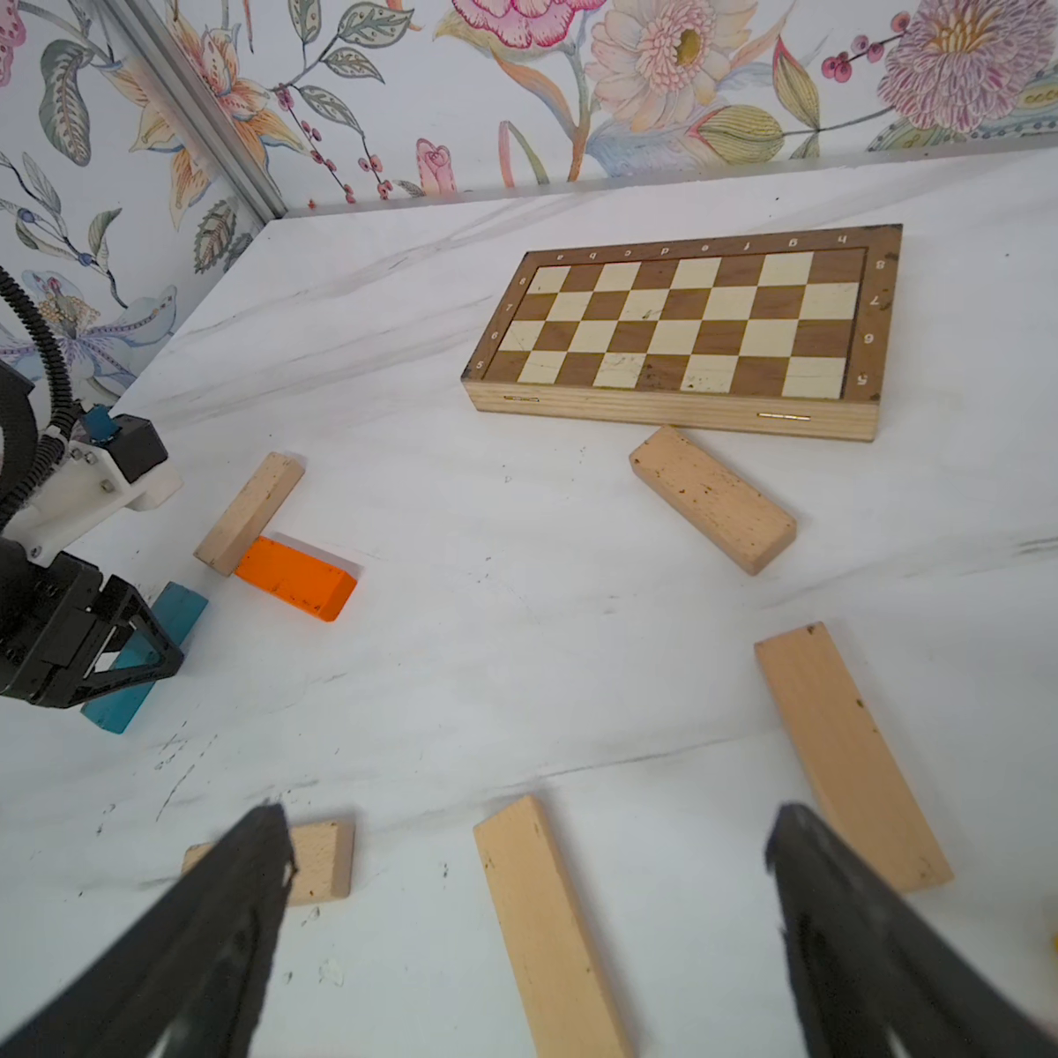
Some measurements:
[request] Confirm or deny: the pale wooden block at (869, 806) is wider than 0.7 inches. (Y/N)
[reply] Y
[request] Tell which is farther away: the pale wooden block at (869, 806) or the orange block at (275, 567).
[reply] The orange block
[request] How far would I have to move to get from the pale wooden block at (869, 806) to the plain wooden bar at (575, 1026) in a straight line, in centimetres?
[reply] Approximately 12.7 centimetres
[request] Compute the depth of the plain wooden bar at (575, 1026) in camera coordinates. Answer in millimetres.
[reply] Approximately 206 millimetres
